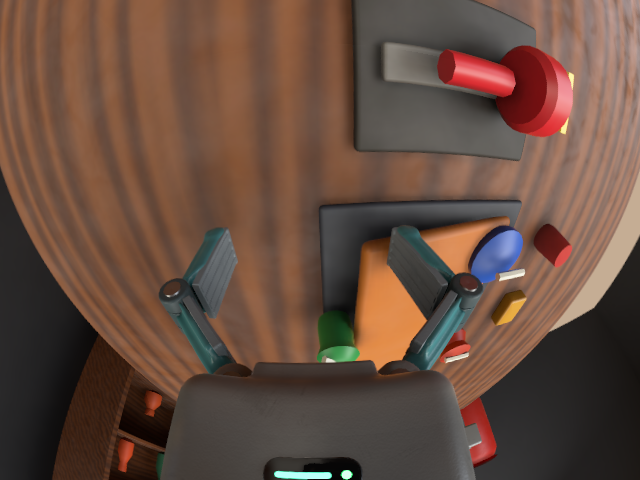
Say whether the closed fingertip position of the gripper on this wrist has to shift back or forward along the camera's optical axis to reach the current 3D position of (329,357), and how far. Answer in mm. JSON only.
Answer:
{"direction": "forward", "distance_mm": 24}

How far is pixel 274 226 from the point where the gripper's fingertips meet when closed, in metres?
0.034

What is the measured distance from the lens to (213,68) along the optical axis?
0.097 m

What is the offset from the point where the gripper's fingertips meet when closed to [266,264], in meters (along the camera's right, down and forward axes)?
(-0.036, 0.016, 0.036)

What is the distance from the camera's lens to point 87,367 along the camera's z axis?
32.78 inches

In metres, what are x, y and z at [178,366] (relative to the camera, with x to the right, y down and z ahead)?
(-0.193, 0.172, 0.272)

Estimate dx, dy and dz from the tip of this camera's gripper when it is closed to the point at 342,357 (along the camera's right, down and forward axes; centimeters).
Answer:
(1.7, 8.0, 2.2)

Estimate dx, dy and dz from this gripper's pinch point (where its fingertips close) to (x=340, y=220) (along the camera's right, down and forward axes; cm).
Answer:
(1.4, -1.3, 1.2)

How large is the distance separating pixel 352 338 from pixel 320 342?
24mm

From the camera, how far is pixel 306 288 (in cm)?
18.9

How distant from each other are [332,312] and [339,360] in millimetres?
39

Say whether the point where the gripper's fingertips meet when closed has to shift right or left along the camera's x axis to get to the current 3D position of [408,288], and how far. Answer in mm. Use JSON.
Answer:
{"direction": "right", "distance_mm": 45}

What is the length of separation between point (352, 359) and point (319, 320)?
4.2cm

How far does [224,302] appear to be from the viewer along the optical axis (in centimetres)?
19.5

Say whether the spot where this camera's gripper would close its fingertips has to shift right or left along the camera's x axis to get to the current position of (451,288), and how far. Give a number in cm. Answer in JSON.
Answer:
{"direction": "right", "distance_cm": 5.5}

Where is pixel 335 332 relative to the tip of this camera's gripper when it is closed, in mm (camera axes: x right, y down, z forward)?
(13, 66, 36)

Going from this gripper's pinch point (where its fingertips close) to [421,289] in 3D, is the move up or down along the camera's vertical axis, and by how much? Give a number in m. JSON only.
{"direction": "down", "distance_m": 0.021}

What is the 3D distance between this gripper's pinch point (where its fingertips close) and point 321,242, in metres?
0.022

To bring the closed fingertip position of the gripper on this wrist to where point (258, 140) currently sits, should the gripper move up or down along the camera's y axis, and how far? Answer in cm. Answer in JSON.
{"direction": "up", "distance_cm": 5.4}

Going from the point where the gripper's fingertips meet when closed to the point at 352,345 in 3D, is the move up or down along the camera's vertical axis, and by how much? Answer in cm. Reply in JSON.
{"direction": "down", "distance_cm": 7.3}
